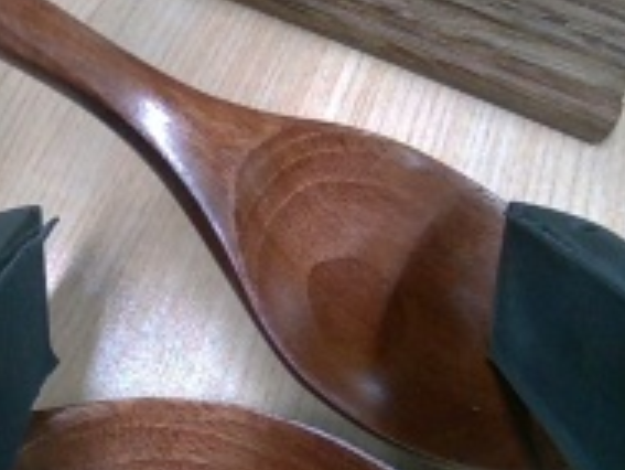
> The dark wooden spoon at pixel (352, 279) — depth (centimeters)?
About 9.0 centimetres
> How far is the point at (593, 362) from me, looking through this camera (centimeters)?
About 7.8 centimetres
